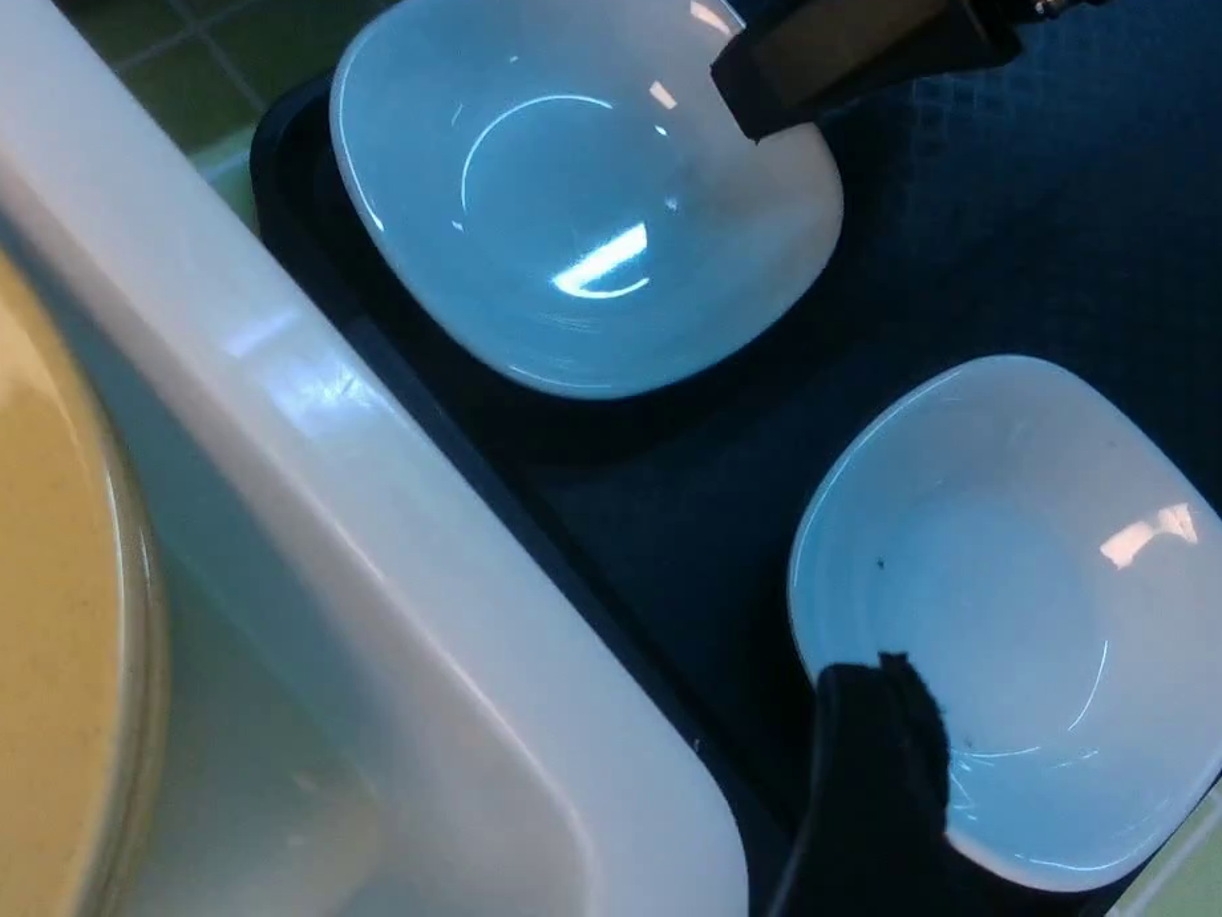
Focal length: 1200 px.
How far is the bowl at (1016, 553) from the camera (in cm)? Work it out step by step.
Actual span ≈ 12.9 cm
Edges: (869, 426), (1193, 806)
Span in the image = √((1193 - 869)² + (806 - 426)²) = 499 px
Depth = focal length × actual span / span in the image = 1200 × 12.9 / 499 = 31.0 cm
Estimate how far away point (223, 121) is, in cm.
33.2
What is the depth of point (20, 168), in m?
0.17
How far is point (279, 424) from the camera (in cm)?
17.2
